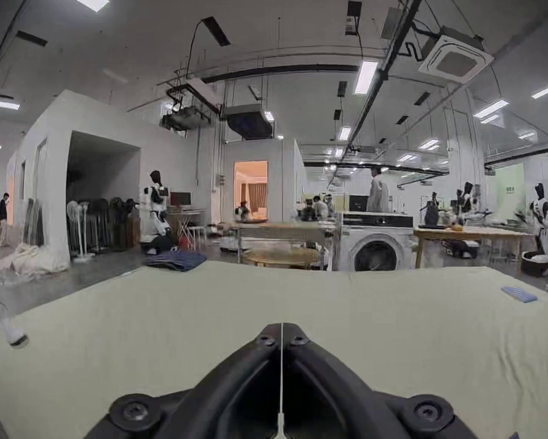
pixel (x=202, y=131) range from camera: 6.13 meters.
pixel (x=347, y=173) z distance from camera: 8.09 meters.
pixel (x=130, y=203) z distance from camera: 3.72 meters.
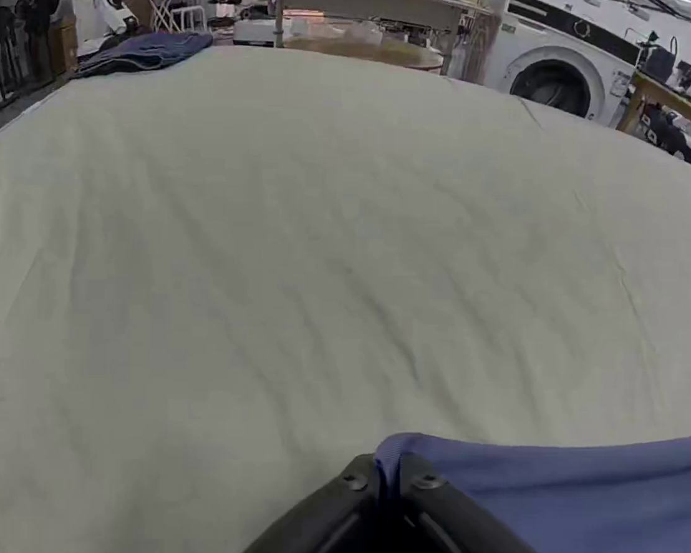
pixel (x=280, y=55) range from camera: 0.69 meters.
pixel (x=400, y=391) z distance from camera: 0.20 meters.
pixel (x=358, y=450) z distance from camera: 0.18 meters.
